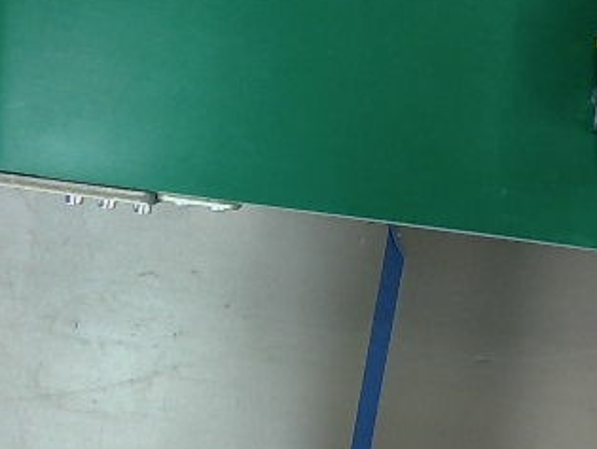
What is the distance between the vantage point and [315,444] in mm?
440

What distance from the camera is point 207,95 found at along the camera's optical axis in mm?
353

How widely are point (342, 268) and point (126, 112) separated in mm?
136

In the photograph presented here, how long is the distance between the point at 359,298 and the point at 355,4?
148 millimetres

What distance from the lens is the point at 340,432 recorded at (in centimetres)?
43.9

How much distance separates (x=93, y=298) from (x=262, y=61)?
0.510ft

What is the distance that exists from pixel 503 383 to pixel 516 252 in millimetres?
66

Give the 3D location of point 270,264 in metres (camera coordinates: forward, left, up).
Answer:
(0.430, 0.014, -0.020)

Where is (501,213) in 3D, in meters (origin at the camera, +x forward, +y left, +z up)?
(0.355, -0.082, 0.005)

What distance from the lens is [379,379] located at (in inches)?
17.17

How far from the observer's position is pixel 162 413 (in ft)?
1.439

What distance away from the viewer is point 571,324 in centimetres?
43.3

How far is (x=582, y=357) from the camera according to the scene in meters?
0.434

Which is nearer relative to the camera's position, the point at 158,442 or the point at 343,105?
the point at 343,105

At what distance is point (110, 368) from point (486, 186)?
8.15 inches

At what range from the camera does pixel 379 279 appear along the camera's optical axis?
431mm

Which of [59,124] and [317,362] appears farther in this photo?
[317,362]

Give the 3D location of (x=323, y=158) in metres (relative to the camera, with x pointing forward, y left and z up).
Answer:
(0.354, -0.010, 0.027)

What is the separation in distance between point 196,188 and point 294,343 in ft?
0.379

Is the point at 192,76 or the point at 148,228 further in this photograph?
the point at 148,228

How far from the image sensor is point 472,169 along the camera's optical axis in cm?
35.5
